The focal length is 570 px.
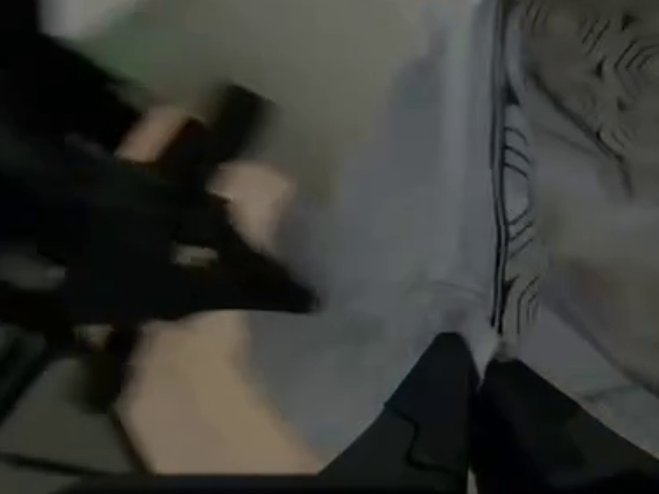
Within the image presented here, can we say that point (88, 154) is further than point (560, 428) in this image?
Yes

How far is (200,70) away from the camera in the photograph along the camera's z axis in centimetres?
28.3

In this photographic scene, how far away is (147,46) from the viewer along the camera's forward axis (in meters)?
0.27

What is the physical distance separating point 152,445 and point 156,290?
1.080 ft

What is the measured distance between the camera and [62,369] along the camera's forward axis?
71.1cm

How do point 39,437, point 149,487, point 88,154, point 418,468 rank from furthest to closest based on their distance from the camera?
point 39,437 → point 88,154 → point 418,468 → point 149,487

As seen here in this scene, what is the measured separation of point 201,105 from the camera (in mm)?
291

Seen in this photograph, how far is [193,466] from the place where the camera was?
522mm

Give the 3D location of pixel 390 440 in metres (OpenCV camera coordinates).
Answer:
(0.007, 0.022, 0.065)

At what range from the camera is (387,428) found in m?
0.07

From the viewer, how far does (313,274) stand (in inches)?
13.19

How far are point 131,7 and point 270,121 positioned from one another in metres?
0.08

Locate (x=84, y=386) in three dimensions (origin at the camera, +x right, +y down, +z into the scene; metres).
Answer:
(-0.128, 0.075, 0.318)

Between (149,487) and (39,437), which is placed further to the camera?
(39,437)

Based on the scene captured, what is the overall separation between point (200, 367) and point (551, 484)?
1.778 ft

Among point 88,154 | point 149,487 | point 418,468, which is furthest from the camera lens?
point 88,154

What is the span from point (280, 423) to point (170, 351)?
17.5cm

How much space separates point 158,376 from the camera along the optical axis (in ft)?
1.97

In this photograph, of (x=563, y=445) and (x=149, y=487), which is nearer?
(x=149, y=487)

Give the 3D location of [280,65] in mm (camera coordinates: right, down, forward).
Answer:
(-23, -92, 294)

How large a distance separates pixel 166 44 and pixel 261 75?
45 mm

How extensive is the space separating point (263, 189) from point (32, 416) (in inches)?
15.21

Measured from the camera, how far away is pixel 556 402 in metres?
0.07
